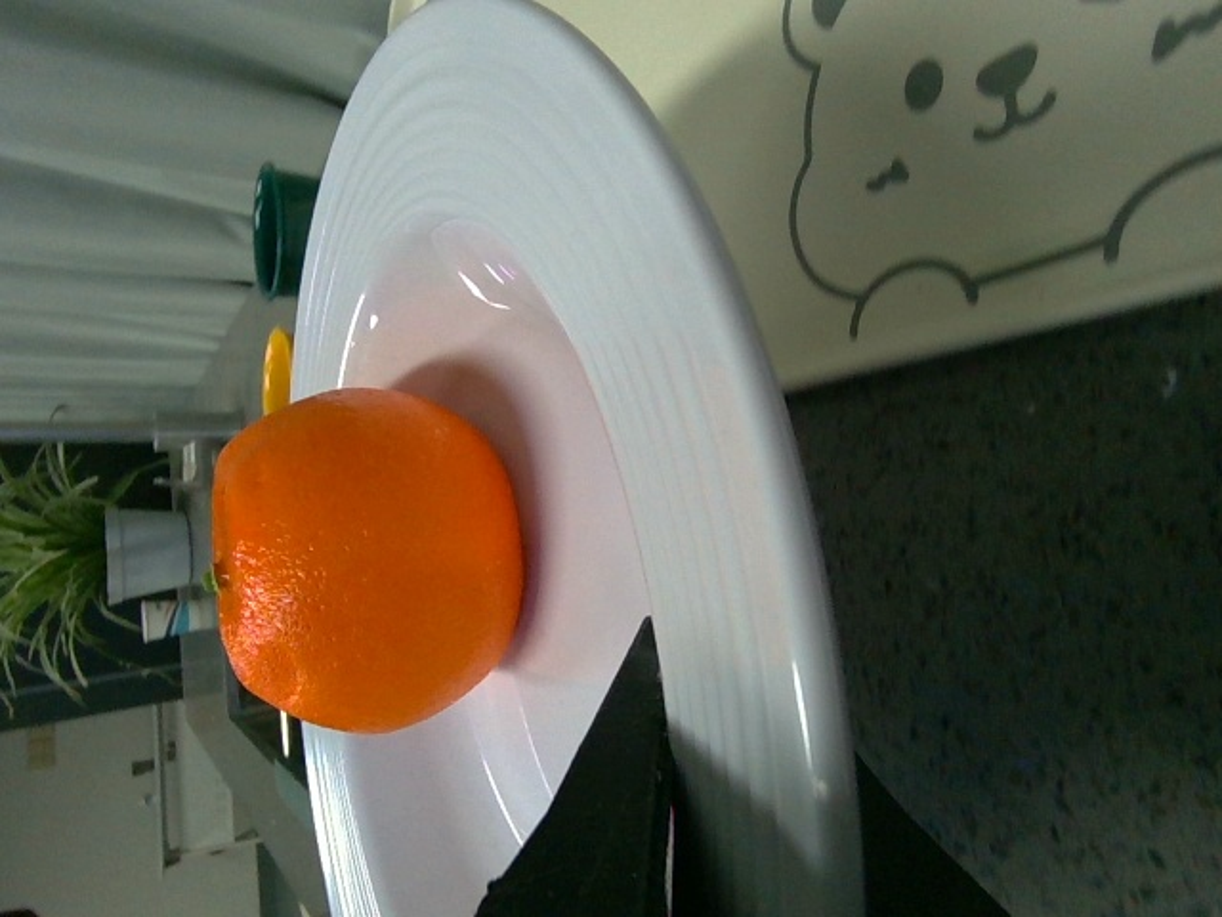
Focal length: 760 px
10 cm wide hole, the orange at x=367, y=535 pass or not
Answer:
yes
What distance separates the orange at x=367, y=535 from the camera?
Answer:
roughly 13.8 cm
